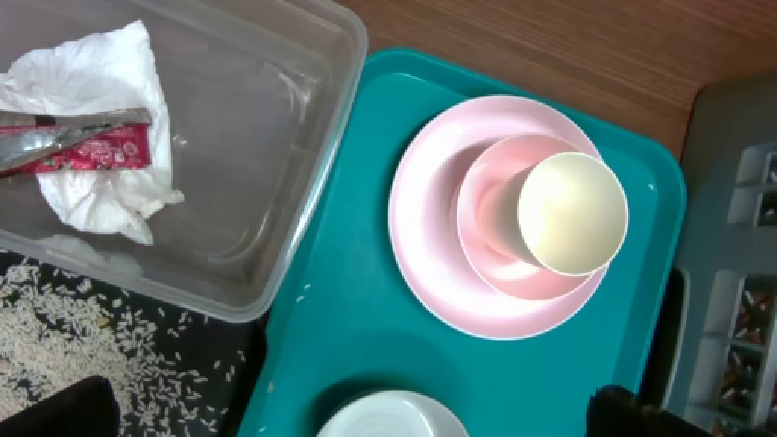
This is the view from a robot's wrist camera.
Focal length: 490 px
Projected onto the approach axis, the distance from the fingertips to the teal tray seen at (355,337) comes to 23.0 cm.
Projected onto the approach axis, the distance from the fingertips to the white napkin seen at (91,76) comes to 25.9 cm.
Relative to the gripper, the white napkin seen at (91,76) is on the left.
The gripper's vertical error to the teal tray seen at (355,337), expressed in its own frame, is 16.5 cm down.
